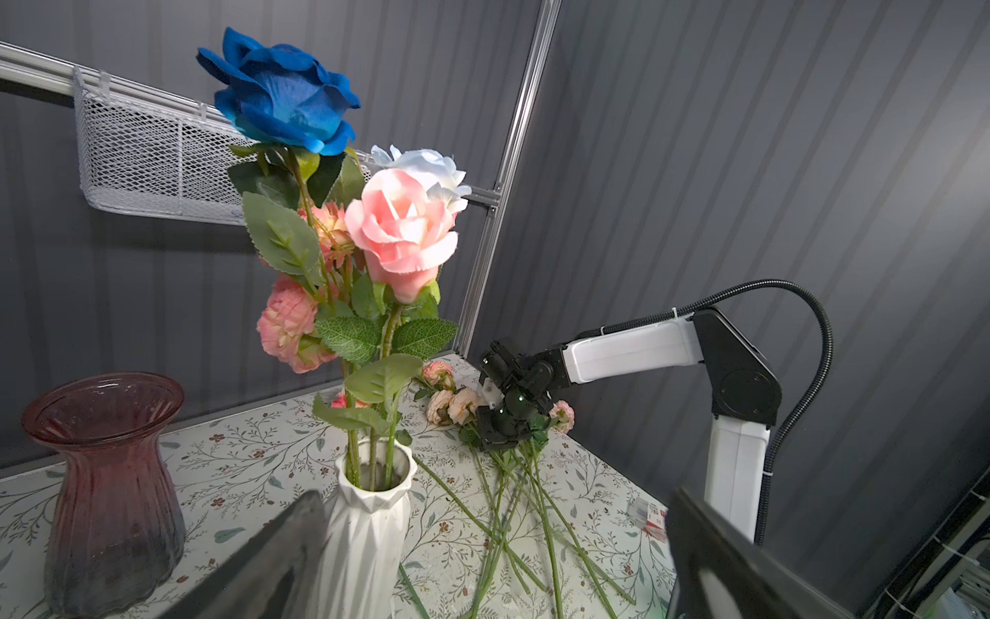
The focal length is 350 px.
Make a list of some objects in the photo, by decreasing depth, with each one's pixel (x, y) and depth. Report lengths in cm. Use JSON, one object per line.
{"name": "pink artificial rose", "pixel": [439, 373], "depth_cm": 85.4}
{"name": "pink artificial peony", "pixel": [436, 411], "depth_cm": 74.7}
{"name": "white mesh basket", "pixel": [136, 157], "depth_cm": 41.2}
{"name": "pink glass vase", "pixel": [117, 532], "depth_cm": 33.0}
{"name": "white ceramic vase", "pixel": [358, 575], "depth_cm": 30.6}
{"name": "pink artificial rose", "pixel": [285, 327], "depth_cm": 25.1}
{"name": "blue artificial rose", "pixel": [282, 94], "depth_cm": 18.3}
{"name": "pink artificial rose", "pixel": [405, 235], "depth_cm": 16.6}

